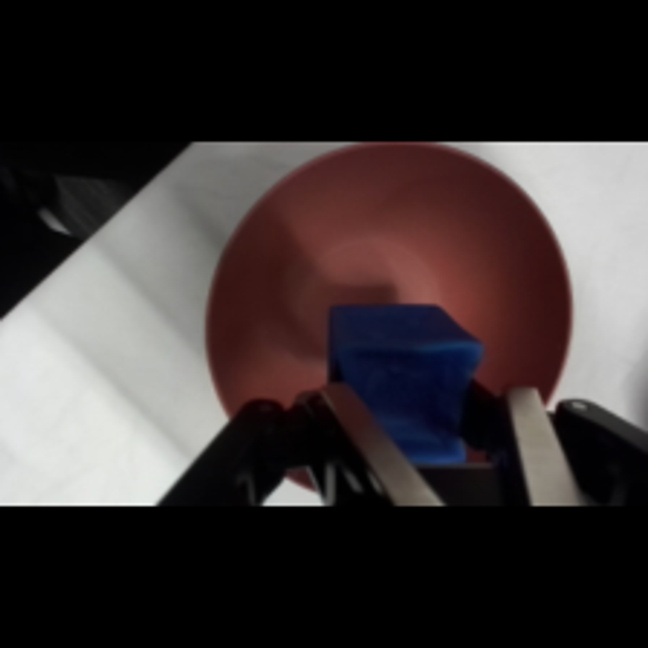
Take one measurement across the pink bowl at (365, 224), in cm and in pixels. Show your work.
Real span ≈ 16.0 cm
Edges: (214, 282), (564, 266)
Apparent span = sqrt((564 - 214)^2 + (282 - 266)^2) = 350 px
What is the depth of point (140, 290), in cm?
21.0
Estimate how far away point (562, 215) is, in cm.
21.7
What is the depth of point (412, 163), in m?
0.159
